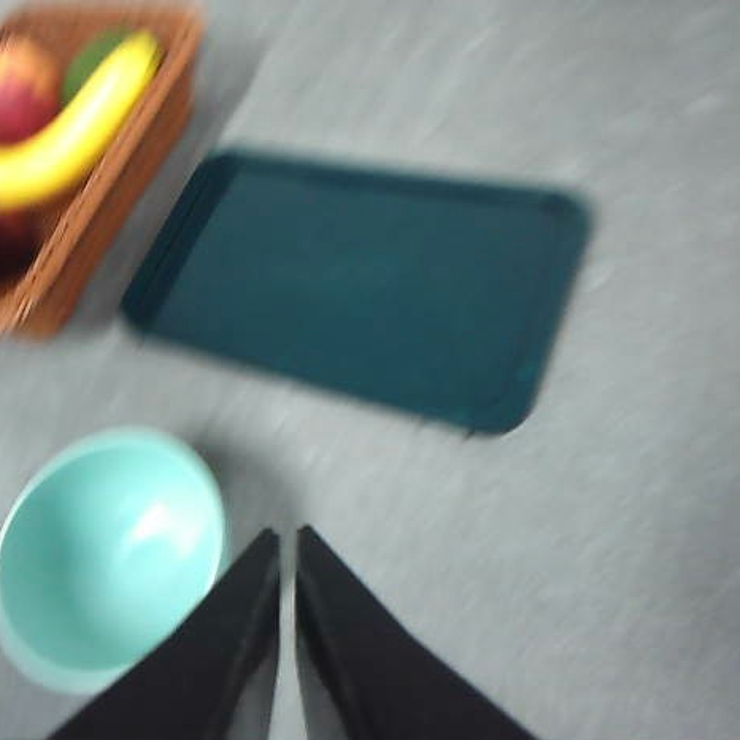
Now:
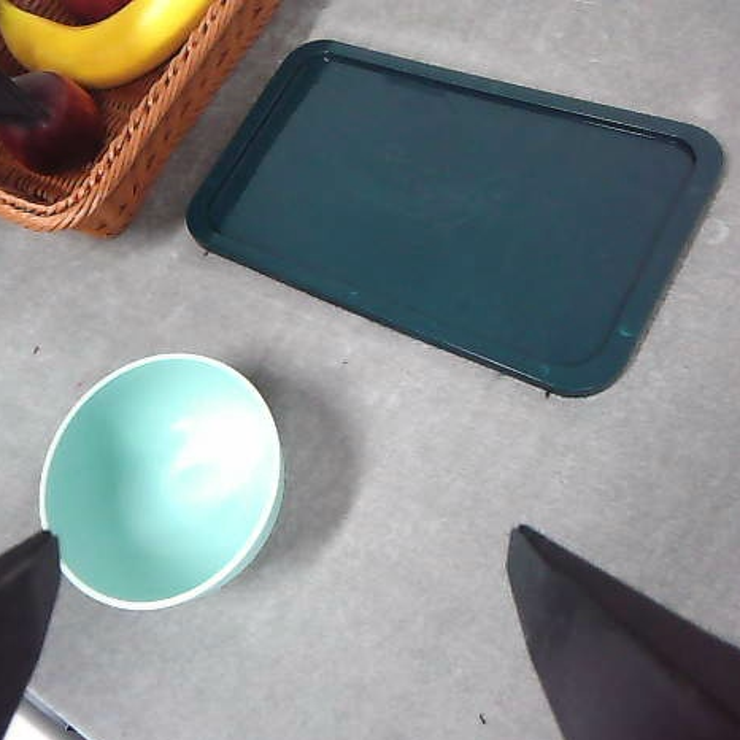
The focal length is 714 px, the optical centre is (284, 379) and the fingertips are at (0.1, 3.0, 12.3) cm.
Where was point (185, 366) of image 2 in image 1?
[126, 449]
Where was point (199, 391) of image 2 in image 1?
[142, 472]
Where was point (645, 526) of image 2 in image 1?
[570, 548]
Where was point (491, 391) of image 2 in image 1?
[417, 440]
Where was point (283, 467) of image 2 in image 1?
[228, 534]
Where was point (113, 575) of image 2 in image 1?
[72, 654]
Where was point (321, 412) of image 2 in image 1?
[263, 476]
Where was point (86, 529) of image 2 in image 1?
[40, 615]
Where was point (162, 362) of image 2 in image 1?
[105, 448]
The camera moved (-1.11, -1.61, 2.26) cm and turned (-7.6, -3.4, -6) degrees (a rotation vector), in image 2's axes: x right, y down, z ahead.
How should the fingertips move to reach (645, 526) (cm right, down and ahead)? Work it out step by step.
Same point in image 1: (570, 548)
Lens distortion: small
With the camera's turn undone = (570, 548) rotated by (7.6, 3.4, 6) degrees = (598, 484)
Disparity in x = 598 − 645 = -47 px
Pixels from centre = 598 − 284 = 314 px
Depth = (focal length × move right − pixels from centre × move ahead) ÷ disparity = (714 × (-1.11) − 314 × 2.26) ÷ (-47) = (-792.54 − 709.64) ÷ (-47) = -1502.18 ÷ (-47) = 32.0 cm
Right of the camera = (x − centre x) × depth ÷ focal length = (645 − 284) × 32.0 ÷ 714 = 16.2 cm
Down from the camera = (y − centre y) × depth ÷ focal length = (526 − 379) × 32.0 ÷ 714 = 6.6 cm
From the fingertips = (right, down, depth) − fingertips = (16.2, 6.6, 32.0) − (0.1, 3.0, 12.3) = (16.1, 3.6, 19.7) cm
Between the fingers? no
